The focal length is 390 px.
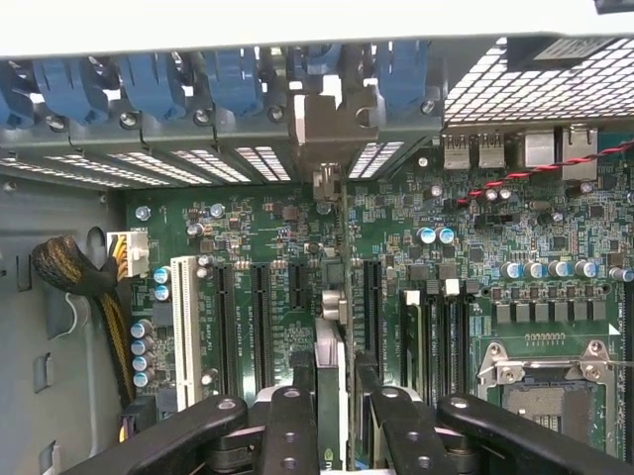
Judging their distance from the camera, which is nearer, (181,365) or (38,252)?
(38,252)

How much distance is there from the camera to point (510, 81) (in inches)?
5.01

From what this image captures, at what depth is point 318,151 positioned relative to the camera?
125 mm

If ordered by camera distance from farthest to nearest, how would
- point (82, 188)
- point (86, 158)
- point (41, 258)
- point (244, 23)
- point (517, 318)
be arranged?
point (517, 318) > point (82, 188) > point (41, 258) > point (86, 158) > point (244, 23)

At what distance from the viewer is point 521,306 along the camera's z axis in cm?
21.0

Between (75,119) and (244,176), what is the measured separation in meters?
0.09

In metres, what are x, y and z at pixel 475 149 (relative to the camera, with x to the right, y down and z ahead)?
(0.082, -0.048, 0.200)

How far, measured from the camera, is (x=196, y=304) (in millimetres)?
213

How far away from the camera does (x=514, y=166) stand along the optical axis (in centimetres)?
19.6

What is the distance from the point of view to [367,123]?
0.349 ft

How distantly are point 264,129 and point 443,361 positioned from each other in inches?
6.59

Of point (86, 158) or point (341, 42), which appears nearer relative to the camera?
point (341, 42)

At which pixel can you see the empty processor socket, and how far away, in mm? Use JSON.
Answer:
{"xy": [550, 385], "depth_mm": 213}

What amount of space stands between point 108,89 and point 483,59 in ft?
0.34

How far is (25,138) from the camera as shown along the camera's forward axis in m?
0.11

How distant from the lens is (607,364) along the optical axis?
0.21 metres

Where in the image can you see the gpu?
(333, 385)

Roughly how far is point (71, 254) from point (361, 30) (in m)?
0.14

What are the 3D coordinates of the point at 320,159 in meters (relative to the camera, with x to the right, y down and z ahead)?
(0.002, -0.030, 0.140)
